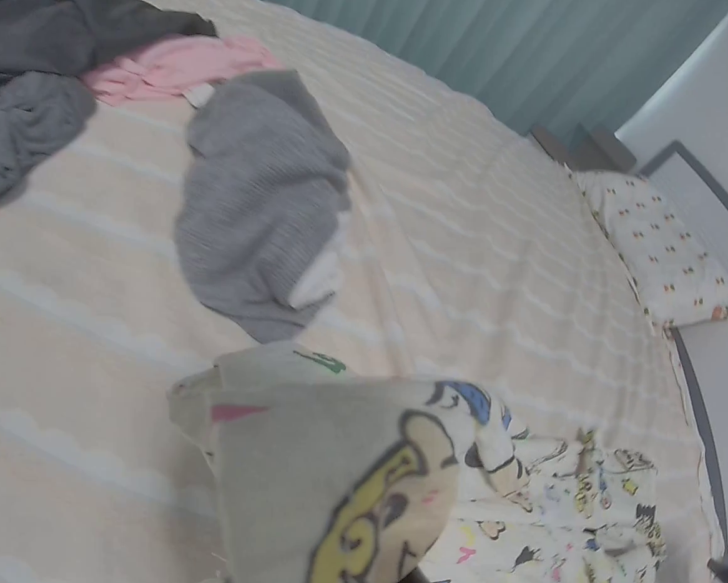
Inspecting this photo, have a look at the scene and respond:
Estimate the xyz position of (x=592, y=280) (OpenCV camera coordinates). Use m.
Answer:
(0.481, -0.029, 0.615)

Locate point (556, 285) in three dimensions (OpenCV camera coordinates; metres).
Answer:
(0.318, -0.014, 0.499)

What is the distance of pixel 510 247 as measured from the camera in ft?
1.572

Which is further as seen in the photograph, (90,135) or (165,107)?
(165,107)

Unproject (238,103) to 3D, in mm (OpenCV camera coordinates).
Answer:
(-103, -164, 245)

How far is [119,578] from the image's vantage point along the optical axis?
98 mm

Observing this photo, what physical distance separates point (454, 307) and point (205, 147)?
277mm

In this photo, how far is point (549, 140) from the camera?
1402 mm

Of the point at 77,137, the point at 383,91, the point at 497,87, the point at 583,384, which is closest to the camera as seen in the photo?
the point at 77,137

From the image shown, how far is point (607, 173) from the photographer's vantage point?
3.458 feet

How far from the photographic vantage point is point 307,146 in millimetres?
221

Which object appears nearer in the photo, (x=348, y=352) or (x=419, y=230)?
(x=348, y=352)

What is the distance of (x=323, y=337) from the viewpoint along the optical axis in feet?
0.794

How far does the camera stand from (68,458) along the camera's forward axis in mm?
117

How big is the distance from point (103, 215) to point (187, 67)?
0.240 m

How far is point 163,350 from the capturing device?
0.584 feet

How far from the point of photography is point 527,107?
1.355 m

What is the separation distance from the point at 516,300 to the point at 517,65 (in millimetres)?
1342

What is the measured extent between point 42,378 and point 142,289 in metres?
0.088

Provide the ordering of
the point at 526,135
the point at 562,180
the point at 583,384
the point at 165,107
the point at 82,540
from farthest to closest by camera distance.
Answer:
the point at 526,135 → the point at 562,180 → the point at 583,384 → the point at 165,107 → the point at 82,540

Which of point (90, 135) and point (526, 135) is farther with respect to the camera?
point (526, 135)

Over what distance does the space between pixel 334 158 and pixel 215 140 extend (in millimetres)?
100

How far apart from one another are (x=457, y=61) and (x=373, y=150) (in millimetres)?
1130
